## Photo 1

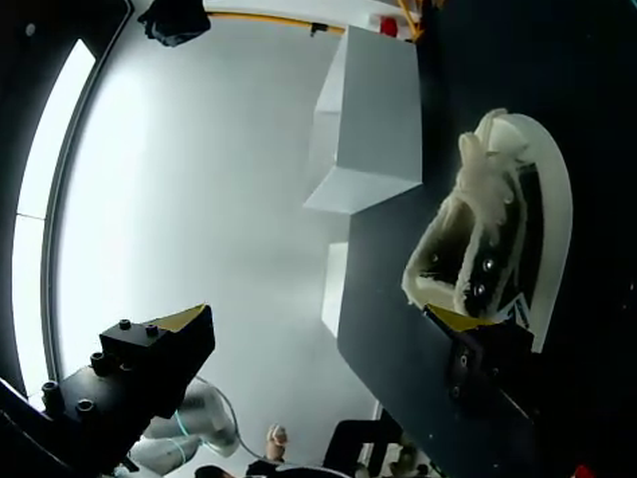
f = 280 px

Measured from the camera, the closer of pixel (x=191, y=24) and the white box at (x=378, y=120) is the white box at (x=378, y=120).
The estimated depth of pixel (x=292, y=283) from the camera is 1.6 metres.
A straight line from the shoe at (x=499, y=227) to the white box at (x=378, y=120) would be 0.3 metres long.
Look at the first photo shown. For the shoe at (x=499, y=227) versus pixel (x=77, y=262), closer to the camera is the shoe at (x=499, y=227).
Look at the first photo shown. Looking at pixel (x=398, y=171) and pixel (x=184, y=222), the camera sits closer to pixel (x=398, y=171).
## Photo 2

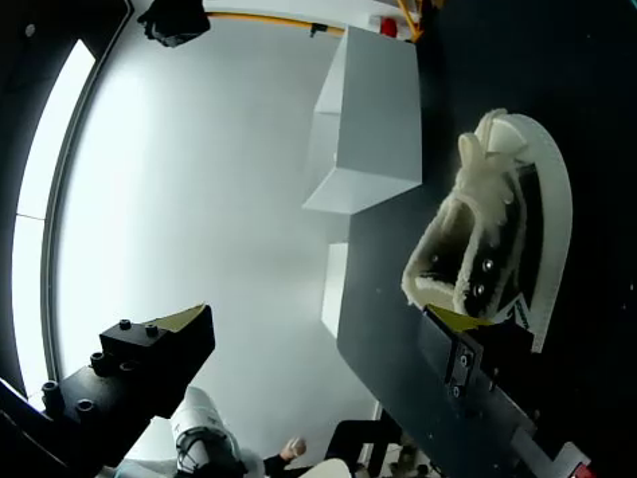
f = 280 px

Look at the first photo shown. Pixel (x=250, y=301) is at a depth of 1.6 metres.
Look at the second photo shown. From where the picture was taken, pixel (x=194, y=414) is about 0.4 metres away.
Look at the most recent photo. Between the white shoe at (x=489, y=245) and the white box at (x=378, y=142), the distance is 0.3 metres.
